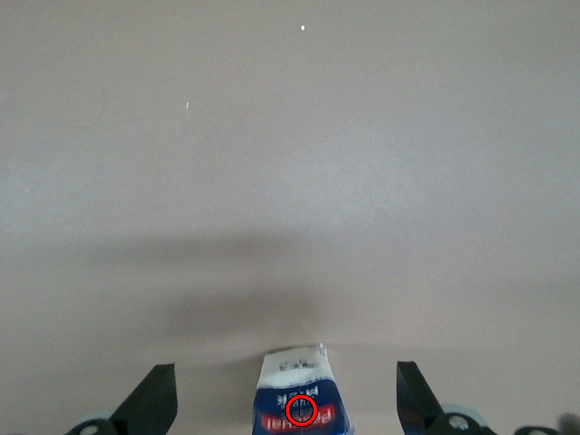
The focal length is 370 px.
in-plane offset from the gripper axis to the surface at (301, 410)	0.5 cm to the right; 8.9 cm down.
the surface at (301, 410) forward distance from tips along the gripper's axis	11.0 cm.
